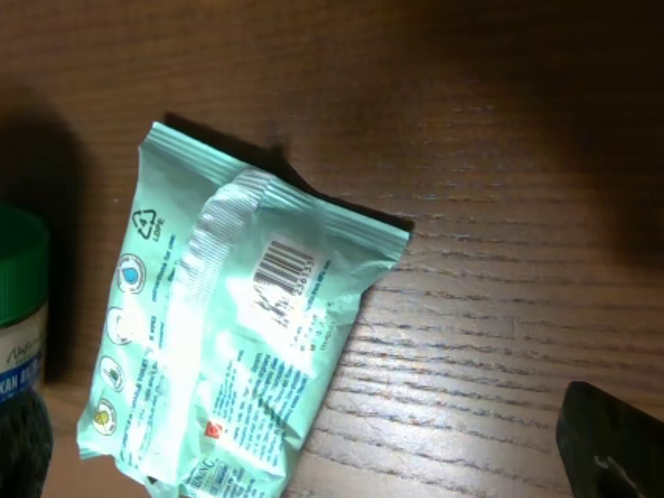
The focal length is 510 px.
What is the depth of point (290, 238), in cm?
14.1
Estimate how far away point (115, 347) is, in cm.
16.6
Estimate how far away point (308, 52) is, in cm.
14.0
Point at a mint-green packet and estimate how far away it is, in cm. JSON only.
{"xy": [249, 265], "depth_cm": 14.2}
